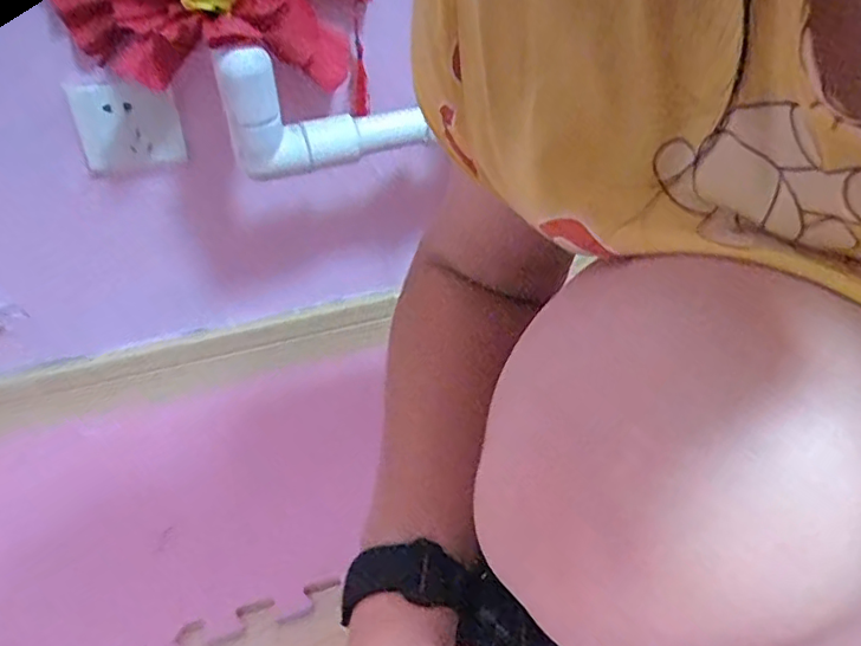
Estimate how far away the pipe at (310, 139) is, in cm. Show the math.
Opposite edges: (225, 116), (423, 116)
Physical size ≈ 15.2 cm
Size in the image = 423 − 225 = 198 px
Focal length ≈ 670 px
Distance from the camera = focal length × physical size / size in the image = 670 × 15.2 / 198 = 51.4 cm
